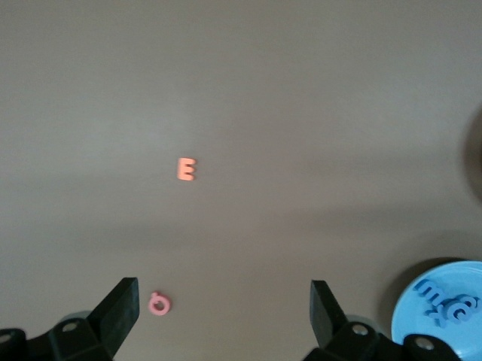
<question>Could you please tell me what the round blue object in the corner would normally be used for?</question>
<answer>Holding small items or food</answer>
<question>For alignment with the small pink letter at (159, 304), is a left correction of the hand required?</question>
<answer>Yes</answer>
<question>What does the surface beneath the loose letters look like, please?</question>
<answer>Plain, smooth and grey</answer>
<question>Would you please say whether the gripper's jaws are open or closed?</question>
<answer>The gripper's jaws are open.</answer>
